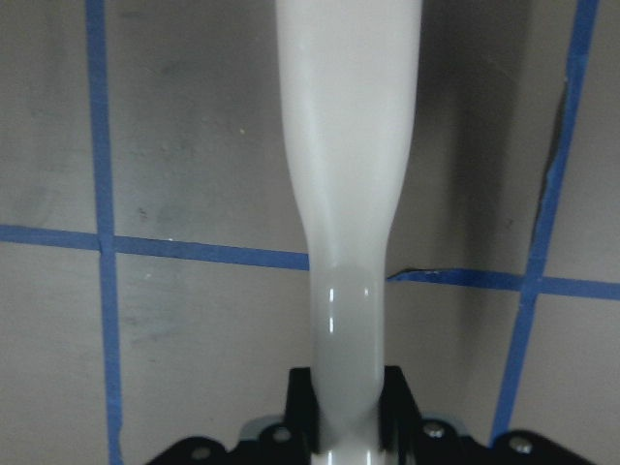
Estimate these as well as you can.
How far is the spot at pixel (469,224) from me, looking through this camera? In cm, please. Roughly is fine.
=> 24cm
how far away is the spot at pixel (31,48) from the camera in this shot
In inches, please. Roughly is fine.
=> 9in
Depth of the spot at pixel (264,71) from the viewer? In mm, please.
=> 226mm
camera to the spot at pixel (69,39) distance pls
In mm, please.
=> 226mm
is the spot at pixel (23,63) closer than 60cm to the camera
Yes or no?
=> yes
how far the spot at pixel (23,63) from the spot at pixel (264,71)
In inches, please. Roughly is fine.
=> 5in
